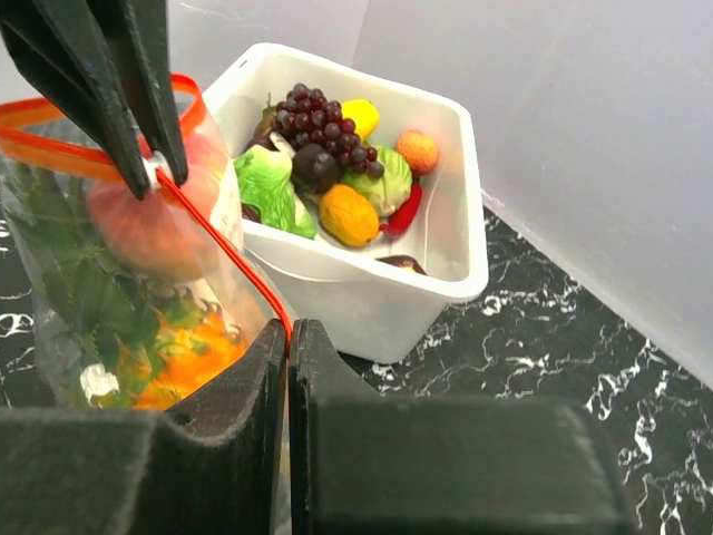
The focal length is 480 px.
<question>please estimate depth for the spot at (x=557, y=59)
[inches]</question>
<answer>approximately 27.9 inches</answer>
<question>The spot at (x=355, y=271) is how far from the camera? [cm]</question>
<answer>approximately 38.9 centimeters</answer>
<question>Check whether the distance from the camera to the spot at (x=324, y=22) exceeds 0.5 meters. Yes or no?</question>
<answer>yes</answer>
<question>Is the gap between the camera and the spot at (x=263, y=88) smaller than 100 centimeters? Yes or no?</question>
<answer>yes</answer>
